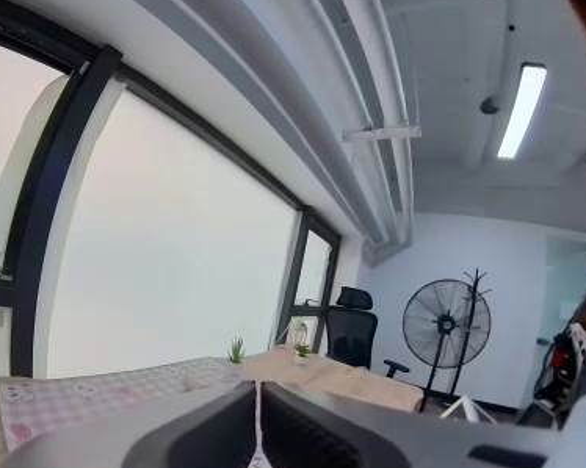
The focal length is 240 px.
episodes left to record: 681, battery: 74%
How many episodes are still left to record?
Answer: There are 681 episodes left to record.
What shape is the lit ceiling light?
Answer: It is a long, narrow rectangle.
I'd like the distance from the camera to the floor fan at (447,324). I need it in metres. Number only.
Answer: 1.93
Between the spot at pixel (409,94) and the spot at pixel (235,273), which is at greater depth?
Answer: spot at pixel (409,94)
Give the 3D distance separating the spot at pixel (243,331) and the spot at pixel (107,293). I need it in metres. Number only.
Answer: 0.94
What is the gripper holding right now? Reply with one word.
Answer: Nothing
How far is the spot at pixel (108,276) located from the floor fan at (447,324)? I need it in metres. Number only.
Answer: 2.54
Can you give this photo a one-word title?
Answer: Office
